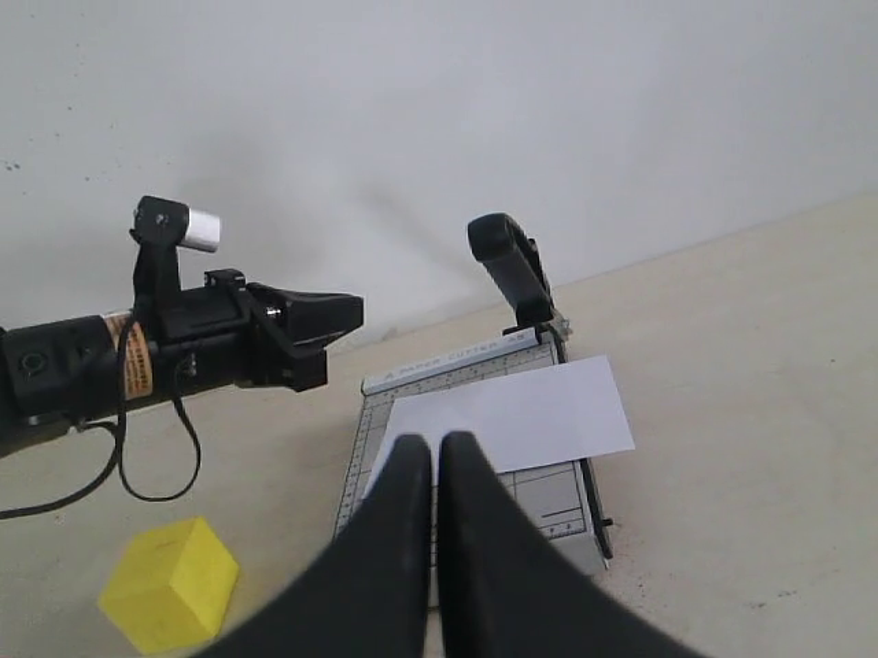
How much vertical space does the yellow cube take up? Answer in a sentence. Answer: I'd say 6.5 cm.
